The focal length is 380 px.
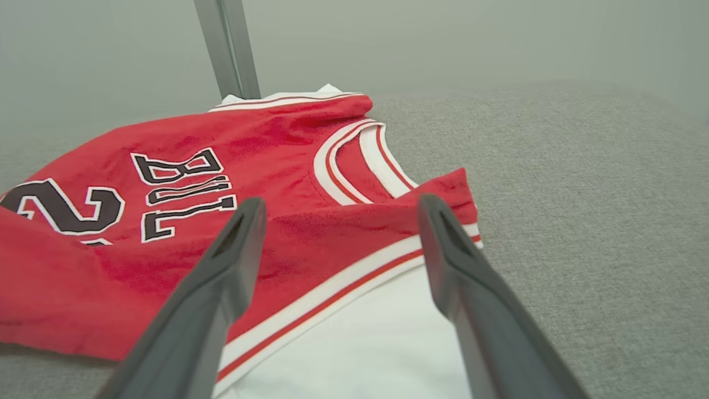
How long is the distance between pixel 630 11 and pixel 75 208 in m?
0.85

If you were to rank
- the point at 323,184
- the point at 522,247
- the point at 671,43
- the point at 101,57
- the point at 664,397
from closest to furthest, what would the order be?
the point at 664,397 → the point at 522,247 → the point at 323,184 → the point at 101,57 → the point at 671,43

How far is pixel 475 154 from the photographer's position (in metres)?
0.31

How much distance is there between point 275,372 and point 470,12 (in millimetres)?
650

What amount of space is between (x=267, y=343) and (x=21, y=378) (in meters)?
0.12

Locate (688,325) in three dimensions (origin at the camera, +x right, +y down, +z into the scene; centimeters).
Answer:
(16.3, 6.2, 19.4)

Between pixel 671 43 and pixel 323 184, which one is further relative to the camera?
pixel 671 43

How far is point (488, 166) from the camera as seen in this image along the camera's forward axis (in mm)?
294

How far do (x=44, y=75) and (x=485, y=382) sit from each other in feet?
2.82

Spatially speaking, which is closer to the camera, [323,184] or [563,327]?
[563,327]

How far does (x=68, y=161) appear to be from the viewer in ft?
0.84

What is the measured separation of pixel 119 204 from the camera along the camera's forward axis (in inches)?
10.09

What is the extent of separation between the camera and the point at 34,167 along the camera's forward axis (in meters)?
0.32

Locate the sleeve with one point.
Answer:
[358, 377]

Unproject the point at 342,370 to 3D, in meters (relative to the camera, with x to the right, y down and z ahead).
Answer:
(-0.006, 0.077, 0.174)

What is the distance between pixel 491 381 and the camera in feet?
0.22

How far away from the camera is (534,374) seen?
0.212 feet

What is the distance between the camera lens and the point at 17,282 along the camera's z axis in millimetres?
179
